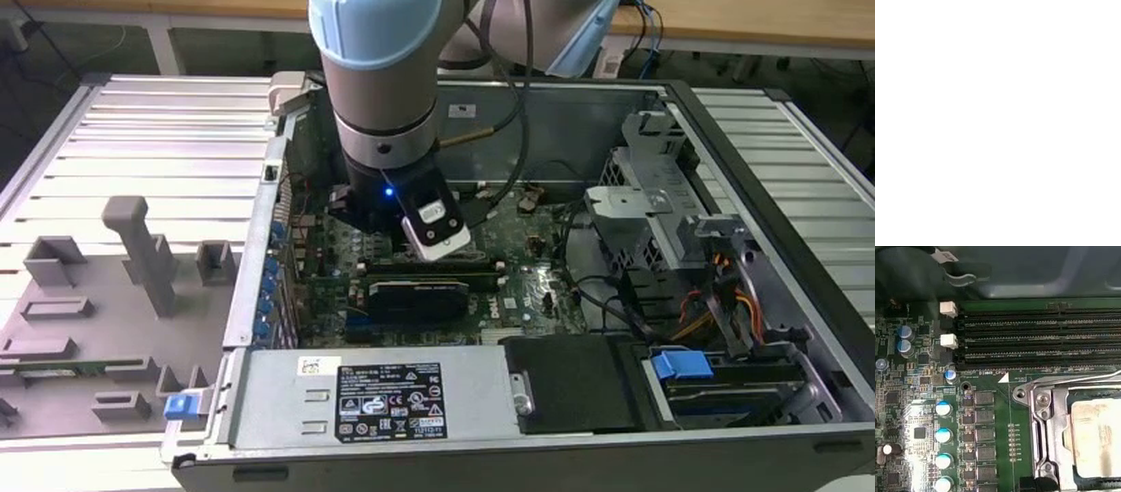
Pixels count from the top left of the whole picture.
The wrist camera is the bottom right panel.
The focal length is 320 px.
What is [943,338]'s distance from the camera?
0.600 ft

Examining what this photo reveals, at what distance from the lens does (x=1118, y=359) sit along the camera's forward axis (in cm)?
19.8

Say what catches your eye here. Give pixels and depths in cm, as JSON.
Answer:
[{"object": "cpu cover", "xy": [1103, 396], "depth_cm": 18.9}]

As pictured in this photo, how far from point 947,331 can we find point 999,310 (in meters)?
0.037

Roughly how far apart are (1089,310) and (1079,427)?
0.075 meters

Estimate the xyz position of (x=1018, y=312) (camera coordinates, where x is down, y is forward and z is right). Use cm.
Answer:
(-3.6, 20.3, 1.3)

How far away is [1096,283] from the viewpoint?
7.78 inches

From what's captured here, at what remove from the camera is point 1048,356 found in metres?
0.198

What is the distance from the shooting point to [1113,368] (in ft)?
0.645

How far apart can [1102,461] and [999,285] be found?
121 mm

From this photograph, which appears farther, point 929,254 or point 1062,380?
point 1062,380

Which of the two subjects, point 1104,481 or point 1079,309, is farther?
point 1079,309

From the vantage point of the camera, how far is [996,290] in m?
0.206

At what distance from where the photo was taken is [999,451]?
0.185 meters

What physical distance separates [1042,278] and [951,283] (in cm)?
5.5

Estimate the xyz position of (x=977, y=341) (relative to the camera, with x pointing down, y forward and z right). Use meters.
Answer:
(-0.017, 0.199, -0.012)

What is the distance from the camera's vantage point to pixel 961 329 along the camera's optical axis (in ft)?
0.627
